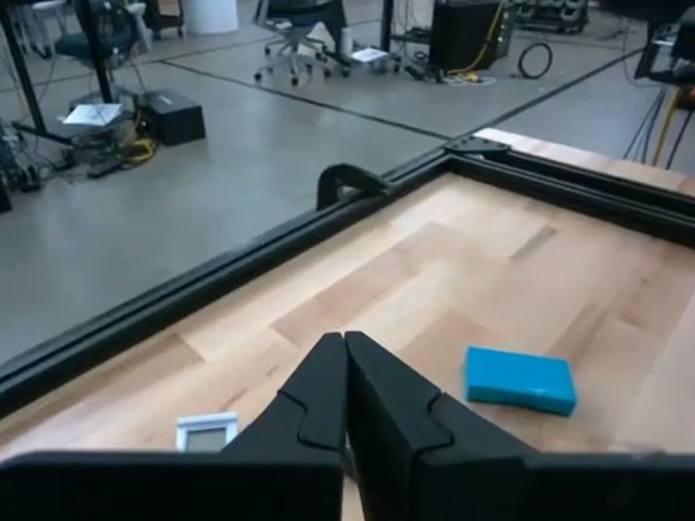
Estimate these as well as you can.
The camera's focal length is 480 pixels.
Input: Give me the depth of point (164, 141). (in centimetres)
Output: 307.3 centimetres
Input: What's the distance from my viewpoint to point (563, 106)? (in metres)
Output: 3.632 metres
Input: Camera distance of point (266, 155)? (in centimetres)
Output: 298.2 centimetres
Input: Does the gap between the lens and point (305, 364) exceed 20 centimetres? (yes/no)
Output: no
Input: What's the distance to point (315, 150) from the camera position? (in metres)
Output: 3.034 metres
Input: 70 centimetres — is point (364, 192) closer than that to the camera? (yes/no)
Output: yes
